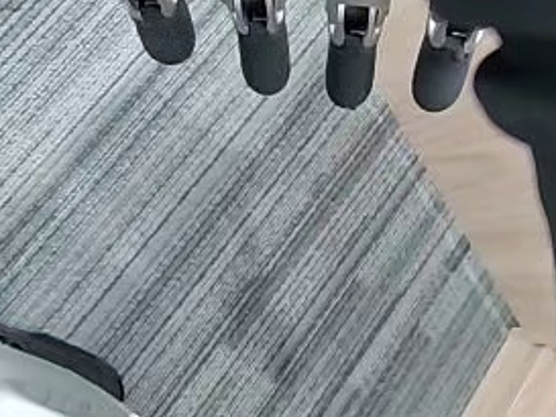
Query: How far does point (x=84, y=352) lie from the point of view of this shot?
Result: approx. 56.7cm
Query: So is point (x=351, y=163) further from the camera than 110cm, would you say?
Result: no
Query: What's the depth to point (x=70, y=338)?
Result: approx. 56.9cm
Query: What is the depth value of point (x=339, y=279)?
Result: approx. 65.5cm
